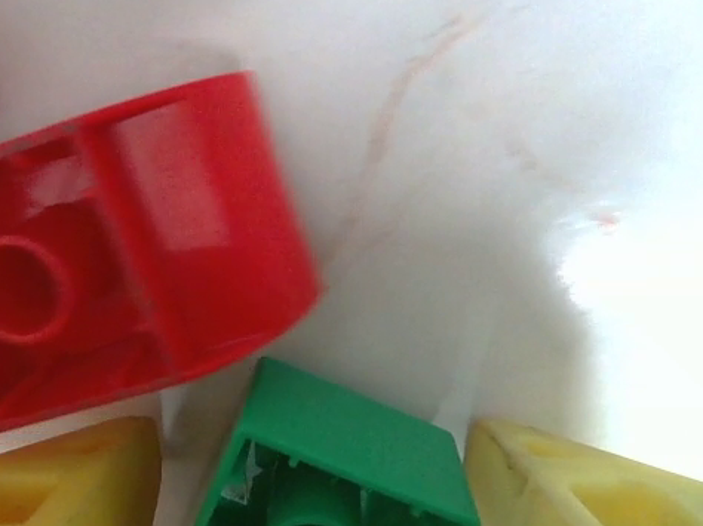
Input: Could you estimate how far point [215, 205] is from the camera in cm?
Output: 6.7 centimeters
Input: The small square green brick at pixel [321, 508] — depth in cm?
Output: 7.2 centimeters
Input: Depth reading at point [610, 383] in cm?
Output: 9.2 centimeters
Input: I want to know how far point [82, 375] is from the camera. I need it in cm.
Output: 7.0 centimeters
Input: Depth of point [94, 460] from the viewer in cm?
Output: 7.5 centimeters
